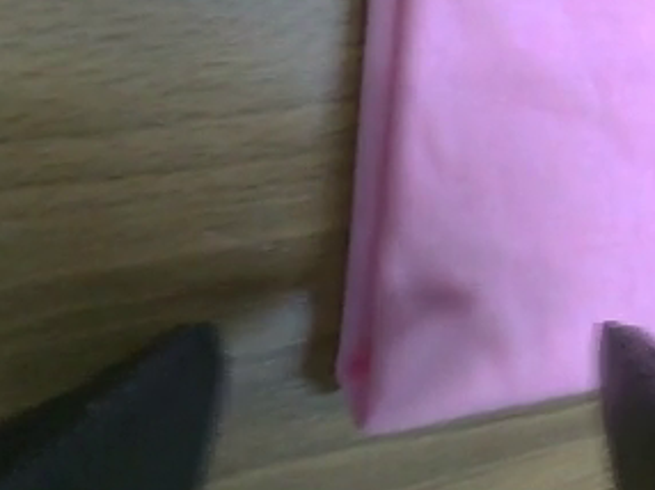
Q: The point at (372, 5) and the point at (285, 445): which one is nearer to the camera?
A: The point at (372, 5).
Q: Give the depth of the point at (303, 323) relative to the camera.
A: About 16.6 cm.
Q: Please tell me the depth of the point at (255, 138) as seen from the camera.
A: About 15.0 cm.
